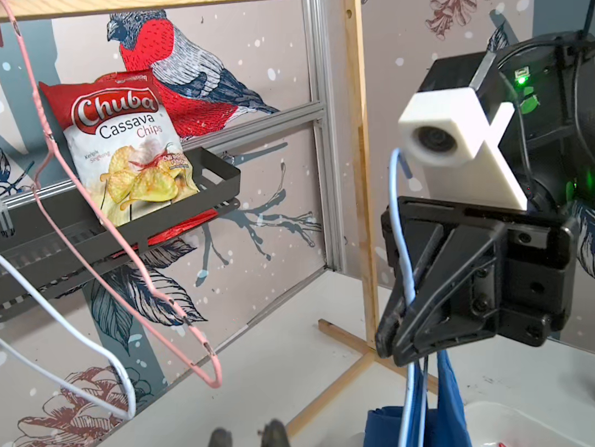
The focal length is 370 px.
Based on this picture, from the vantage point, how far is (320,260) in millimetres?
1124

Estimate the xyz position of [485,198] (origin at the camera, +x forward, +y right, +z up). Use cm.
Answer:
(23.6, 10.6, 1.3)

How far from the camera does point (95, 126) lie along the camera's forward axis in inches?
19.91

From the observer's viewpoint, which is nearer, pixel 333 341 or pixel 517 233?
pixel 517 233

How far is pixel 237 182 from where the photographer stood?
60.2 centimetres

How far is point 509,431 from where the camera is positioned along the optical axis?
555 millimetres

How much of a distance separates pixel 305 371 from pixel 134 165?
47.6 cm

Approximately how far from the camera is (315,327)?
83.9 cm

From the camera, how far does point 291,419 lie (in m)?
0.625

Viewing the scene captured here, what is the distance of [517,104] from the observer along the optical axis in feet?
0.721

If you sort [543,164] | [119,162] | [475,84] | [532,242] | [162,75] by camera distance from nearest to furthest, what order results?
[475,84], [532,242], [543,164], [119,162], [162,75]

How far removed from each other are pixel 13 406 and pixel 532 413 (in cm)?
81.3

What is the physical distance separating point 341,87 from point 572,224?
0.764 metres

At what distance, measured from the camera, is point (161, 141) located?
0.548m

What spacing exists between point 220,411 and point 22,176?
19.51 inches

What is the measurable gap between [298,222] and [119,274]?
515 mm

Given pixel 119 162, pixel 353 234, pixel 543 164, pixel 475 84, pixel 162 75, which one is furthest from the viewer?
pixel 353 234

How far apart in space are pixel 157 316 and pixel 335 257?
0.553 meters

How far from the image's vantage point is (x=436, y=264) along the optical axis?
22.2 centimetres

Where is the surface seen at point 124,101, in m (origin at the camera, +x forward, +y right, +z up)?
(0.538, -0.267, 0.176)

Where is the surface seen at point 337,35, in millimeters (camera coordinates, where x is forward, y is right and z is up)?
(884, 83, 401)

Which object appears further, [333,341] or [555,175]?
[333,341]

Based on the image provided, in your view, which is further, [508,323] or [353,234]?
[353,234]
